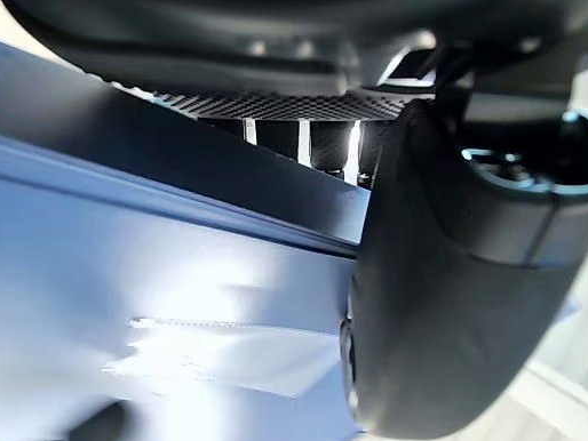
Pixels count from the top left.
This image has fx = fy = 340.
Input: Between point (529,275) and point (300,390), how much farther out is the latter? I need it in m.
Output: 0.080 m
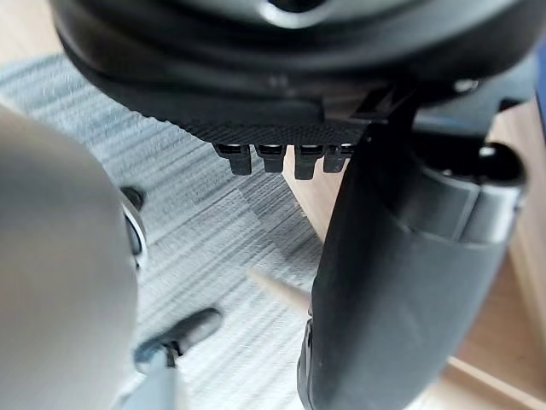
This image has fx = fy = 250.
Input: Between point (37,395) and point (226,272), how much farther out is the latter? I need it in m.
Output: 0.468 m
